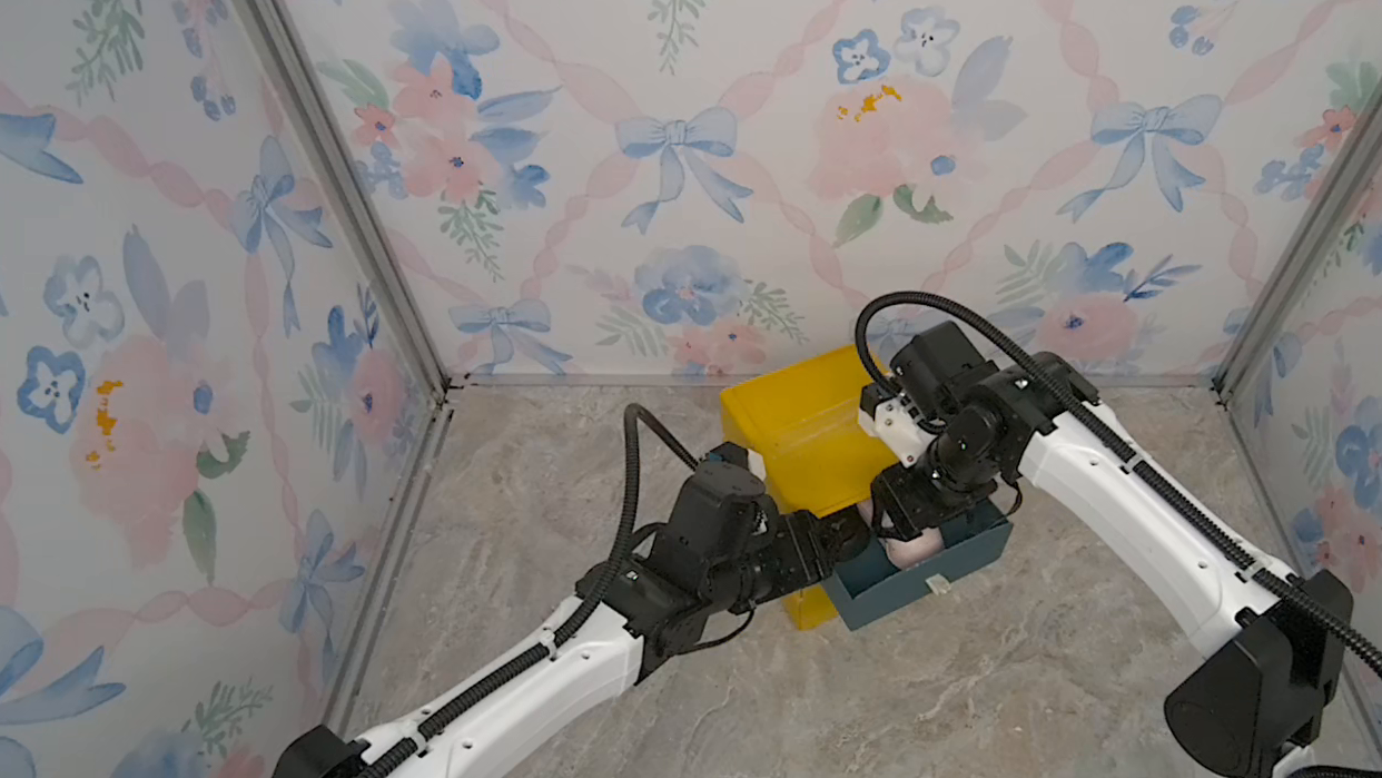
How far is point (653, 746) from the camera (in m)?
0.896
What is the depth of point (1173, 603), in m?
0.537
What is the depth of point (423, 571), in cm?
103.8
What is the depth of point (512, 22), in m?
0.882
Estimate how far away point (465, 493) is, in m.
1.110
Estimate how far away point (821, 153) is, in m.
1.000
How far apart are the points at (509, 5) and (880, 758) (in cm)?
88.8
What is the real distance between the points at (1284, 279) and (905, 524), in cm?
72.3
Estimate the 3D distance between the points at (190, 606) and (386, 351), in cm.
49.1
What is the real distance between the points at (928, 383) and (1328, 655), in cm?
33.2
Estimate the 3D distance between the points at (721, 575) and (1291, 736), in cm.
40.8
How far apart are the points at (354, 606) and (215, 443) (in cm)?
33.4
